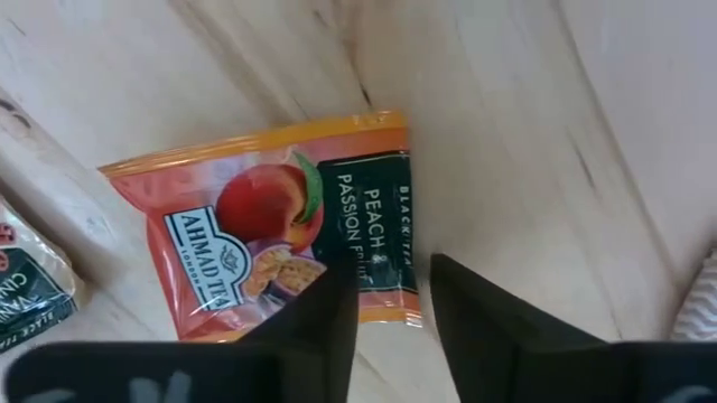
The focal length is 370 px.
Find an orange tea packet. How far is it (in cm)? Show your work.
Pixel: (264, 200)
Opposite edges: (148, 238), (410, 218)
Apparent span = sqrt((410 - 148)**2 + (238 - 218)**2) = 263 px
Actual span ~ 6.5 cm
Distance = focal length * actual span / apparent span = 370 * 6.5 / 263 = 9.1 cm
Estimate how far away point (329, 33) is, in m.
0.079
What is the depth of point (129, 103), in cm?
8.5
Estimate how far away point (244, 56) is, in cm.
8.1
